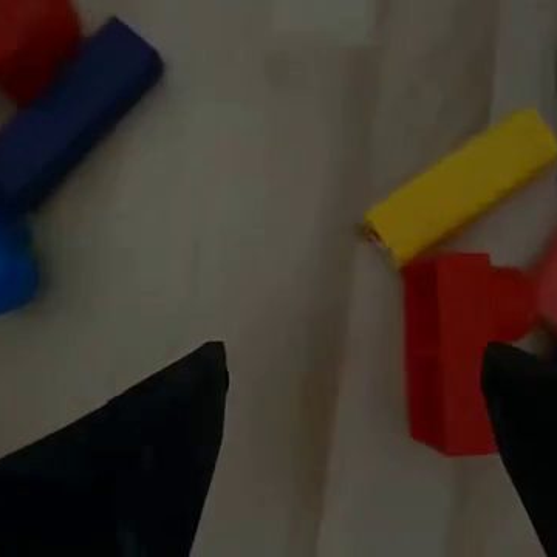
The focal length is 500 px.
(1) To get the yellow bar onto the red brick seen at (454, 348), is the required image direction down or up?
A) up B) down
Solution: B
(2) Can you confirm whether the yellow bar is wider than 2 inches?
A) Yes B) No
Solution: B
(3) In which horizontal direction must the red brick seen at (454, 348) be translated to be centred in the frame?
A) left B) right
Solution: A
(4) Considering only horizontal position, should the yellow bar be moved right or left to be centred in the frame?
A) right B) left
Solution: B
